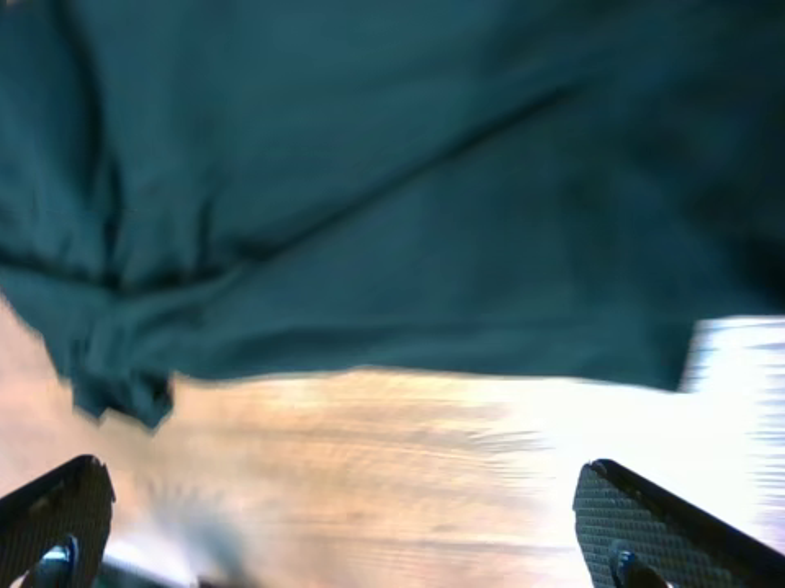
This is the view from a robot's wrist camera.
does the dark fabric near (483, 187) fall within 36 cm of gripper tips Yes
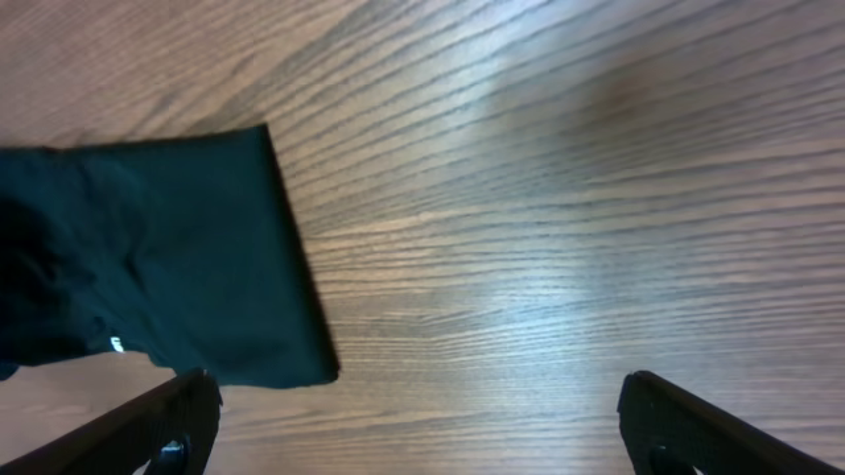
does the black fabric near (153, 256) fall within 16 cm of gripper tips No
